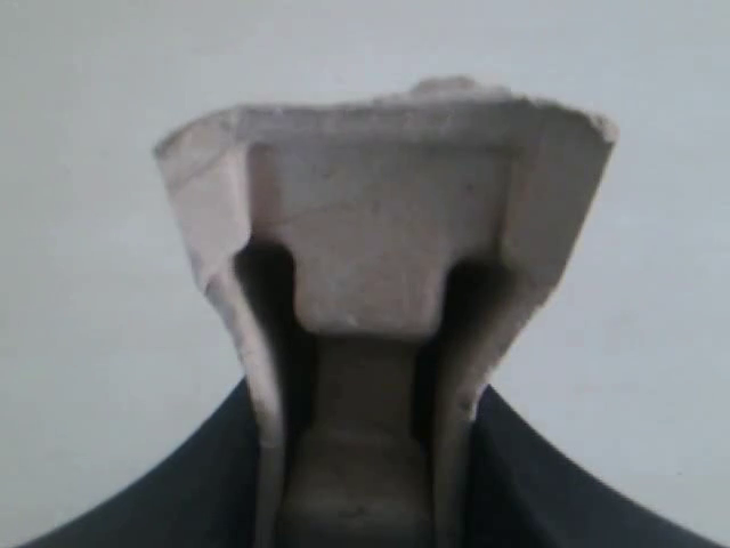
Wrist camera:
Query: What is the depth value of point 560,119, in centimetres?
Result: 8.8
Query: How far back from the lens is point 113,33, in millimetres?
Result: 312
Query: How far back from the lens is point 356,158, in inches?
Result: 3.6
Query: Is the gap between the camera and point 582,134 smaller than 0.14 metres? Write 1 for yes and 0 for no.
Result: 1
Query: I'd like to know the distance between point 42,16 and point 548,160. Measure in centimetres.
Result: 32.1
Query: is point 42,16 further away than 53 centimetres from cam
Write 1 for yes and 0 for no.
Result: 0
